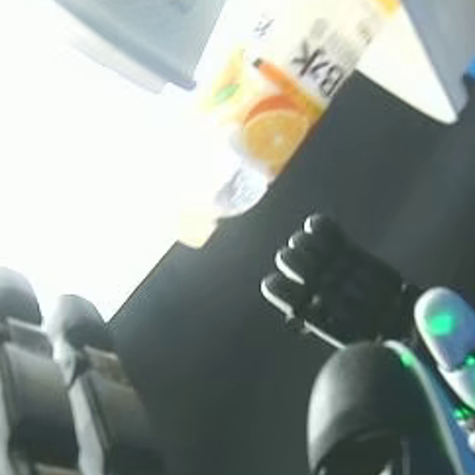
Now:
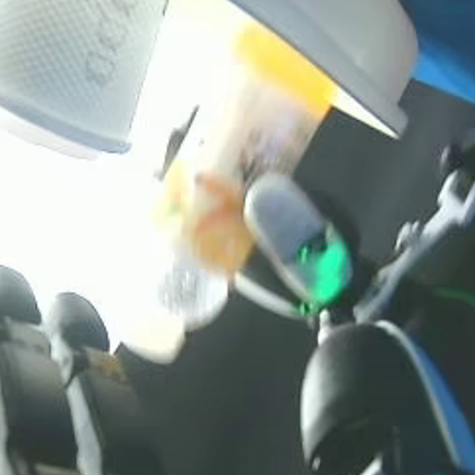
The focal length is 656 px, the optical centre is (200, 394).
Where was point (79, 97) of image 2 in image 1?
[160, 20]
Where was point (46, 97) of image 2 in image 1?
[127, 15]
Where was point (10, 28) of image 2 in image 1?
out of view
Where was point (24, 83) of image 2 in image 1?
out of view
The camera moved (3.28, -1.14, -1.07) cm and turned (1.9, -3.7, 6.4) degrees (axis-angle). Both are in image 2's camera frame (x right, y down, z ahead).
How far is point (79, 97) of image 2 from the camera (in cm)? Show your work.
Same point in image 1: (160, 20)
Lens distortion: small
Corrected for the turn = (160, 20) rotated by (-1.9, 3.7, -6.4) degrees = (163, 54)
Disparity in x = 163 − 79 = 84 px
Pixels from centre = 163 − 200 = -37 px
Depth = (focal length × move right − pixels from centre × move ahead) / disparity = (656 × 3.28 − (-37) × (-1.07)) / 84 = (2151.68 − 39.59) / 84 = 2112.09 / 84 = 25.1 cm
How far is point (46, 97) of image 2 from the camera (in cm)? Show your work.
Same point in image 1: (127, 15)
Lens distortion: too large to triangulate
Depth ≈ 24.6 cm
